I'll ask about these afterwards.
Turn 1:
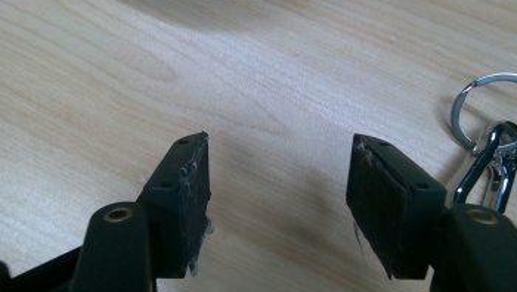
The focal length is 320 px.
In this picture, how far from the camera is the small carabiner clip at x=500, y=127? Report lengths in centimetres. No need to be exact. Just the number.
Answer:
12
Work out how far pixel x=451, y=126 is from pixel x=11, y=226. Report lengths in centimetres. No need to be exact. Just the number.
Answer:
17
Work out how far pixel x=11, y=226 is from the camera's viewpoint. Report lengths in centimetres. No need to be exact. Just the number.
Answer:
11
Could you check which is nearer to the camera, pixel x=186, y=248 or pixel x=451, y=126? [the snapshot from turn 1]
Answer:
pixel x=186, y=248
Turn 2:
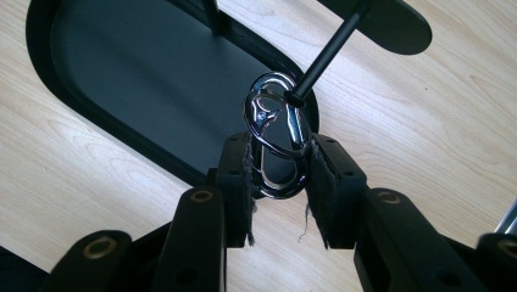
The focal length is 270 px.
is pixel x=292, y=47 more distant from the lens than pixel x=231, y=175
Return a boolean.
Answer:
True
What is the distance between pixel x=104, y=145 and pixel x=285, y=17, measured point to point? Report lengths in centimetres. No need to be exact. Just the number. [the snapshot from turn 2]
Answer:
24
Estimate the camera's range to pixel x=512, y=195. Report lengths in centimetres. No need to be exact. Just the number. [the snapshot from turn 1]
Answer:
12
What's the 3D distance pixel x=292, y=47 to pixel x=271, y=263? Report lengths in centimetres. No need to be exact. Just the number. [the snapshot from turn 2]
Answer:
24
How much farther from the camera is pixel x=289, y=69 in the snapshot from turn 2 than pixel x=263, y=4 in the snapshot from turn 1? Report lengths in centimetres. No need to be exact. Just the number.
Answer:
14
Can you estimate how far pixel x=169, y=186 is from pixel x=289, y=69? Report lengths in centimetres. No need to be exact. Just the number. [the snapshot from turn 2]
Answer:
18
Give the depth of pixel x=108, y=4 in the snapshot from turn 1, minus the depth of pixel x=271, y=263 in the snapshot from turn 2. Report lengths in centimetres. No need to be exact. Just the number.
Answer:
-16
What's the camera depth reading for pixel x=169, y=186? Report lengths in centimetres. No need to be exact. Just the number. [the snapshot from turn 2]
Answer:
28
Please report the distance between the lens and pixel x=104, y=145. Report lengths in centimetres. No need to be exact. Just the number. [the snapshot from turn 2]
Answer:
28
